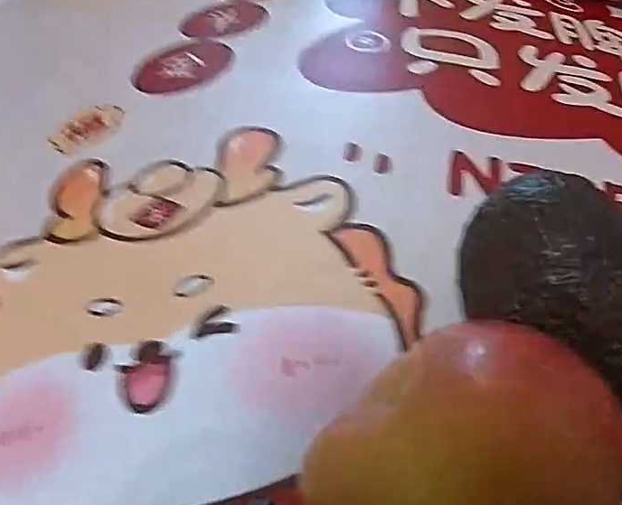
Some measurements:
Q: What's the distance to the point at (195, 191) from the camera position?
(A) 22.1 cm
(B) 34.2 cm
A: A
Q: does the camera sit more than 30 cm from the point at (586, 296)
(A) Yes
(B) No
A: B
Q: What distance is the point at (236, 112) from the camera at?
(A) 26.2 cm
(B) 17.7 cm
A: A
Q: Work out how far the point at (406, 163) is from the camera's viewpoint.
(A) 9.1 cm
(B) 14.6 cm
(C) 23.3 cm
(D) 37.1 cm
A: C
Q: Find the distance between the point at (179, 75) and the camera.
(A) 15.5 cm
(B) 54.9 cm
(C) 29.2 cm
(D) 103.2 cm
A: C
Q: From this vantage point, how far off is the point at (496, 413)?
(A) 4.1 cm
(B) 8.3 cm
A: B
